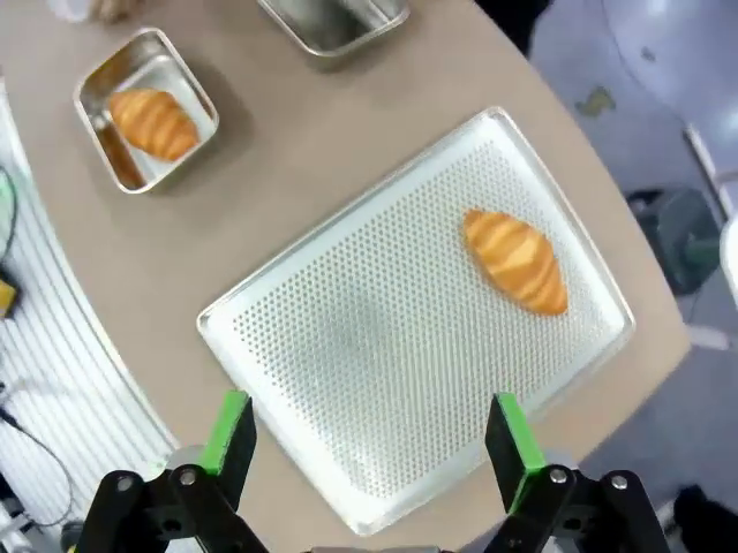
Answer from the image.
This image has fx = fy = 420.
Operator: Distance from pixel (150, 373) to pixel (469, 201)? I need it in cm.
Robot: Approximately 40.2 cm
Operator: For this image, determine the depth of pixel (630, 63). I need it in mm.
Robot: Approximately 1388 mm
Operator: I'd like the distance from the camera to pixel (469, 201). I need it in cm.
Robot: Approximately 43.2 cm
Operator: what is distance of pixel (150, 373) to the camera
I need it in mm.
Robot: Approximately 417 mm
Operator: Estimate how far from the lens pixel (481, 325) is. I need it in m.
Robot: Approximately 0.432 m
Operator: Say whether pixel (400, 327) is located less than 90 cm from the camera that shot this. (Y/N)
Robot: Y
